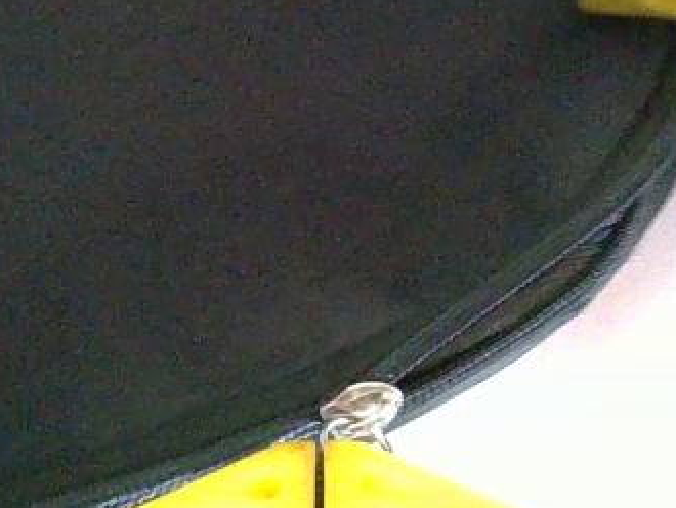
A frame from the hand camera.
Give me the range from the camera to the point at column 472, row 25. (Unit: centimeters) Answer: roughly 21.0 cm
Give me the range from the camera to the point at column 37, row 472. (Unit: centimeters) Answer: roughly 18.2 cm
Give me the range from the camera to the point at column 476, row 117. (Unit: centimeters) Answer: roughly 20.6 cm
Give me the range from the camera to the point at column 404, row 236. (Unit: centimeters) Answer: roughly 20.1 cm
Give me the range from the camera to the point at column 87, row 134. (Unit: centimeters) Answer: roughly 19.5 cm
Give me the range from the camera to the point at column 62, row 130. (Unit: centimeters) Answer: roughly 19.4 cm
